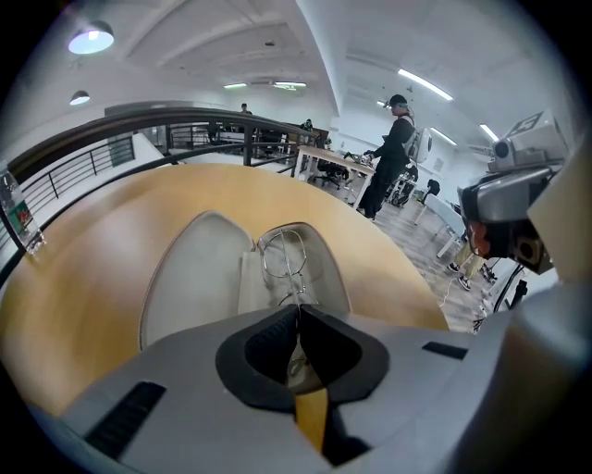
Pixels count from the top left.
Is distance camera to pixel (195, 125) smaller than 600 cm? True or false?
True.
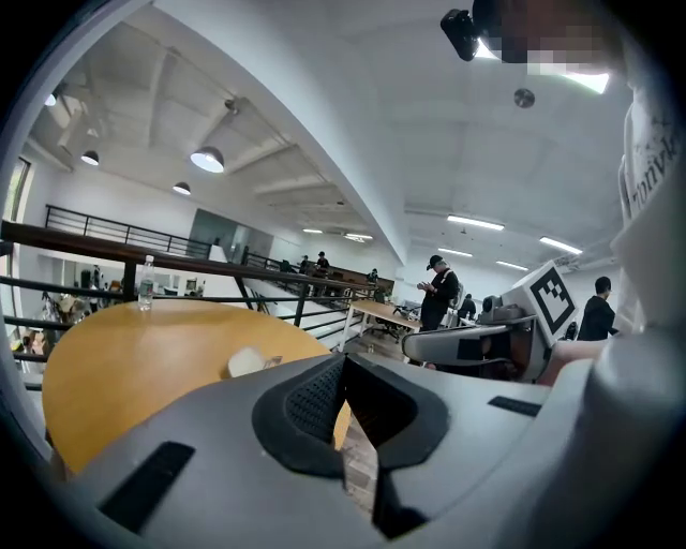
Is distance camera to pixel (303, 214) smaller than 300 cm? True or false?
False.
